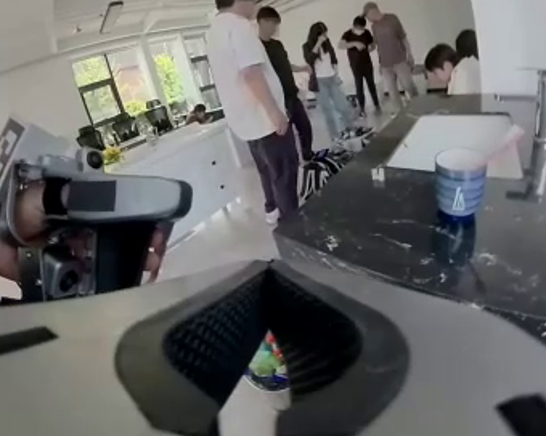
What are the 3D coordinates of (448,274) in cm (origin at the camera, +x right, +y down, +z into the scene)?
(21.7, 8.3, 27.7)

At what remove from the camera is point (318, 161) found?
1.70m

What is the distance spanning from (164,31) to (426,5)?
17.496ft

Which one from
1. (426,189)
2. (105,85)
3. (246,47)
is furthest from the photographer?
(105,85)

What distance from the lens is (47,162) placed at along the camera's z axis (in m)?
0.14

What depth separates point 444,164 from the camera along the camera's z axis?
304 mm

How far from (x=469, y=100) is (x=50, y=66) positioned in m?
6.01

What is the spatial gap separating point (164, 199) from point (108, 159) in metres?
1.56

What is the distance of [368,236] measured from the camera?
0.38 meters

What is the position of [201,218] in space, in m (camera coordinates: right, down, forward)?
(-0.555, 0.019, 1.887)

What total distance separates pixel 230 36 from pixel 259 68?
214mm

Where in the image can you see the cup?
[460, 181]

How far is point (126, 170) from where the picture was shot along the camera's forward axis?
4.468ft

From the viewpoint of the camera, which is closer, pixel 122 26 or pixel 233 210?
pixel 233 210

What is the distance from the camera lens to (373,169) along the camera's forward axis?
1.603 ft

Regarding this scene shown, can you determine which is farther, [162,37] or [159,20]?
[162,37]

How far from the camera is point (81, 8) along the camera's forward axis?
206.0cm

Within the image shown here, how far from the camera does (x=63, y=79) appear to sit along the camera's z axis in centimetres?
327.4
